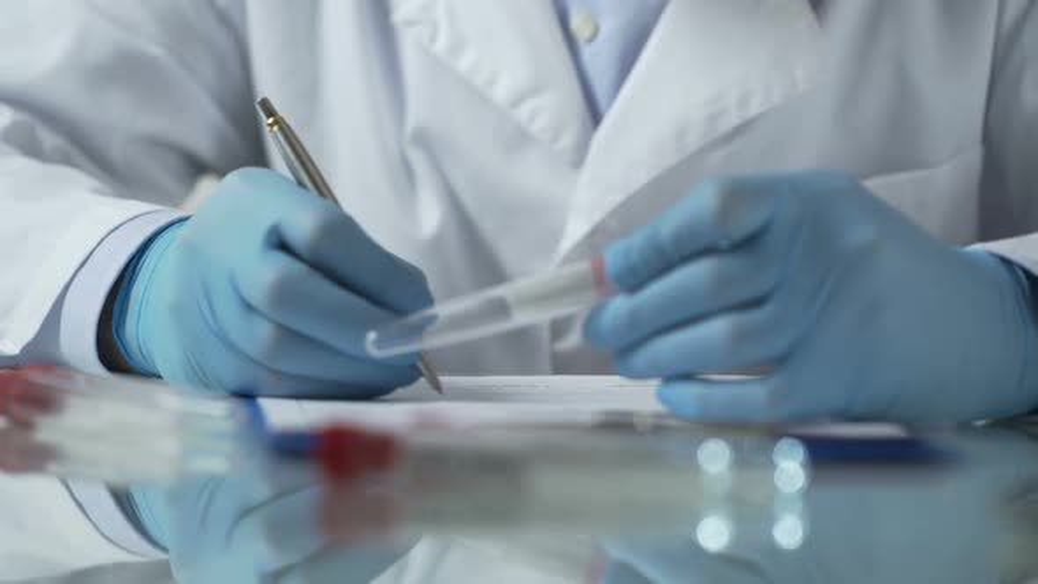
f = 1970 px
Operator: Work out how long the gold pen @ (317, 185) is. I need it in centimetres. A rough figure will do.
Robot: 13 centimetres
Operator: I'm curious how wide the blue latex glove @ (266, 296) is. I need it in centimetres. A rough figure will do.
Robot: 8 centimetres
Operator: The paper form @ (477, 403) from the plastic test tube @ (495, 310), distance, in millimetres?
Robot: 61 millimetres
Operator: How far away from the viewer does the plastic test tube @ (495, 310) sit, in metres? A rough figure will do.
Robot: 0.67 metres
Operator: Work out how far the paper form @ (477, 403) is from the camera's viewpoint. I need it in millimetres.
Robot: 724 millimetres
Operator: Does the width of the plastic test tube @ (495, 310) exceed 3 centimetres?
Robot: no
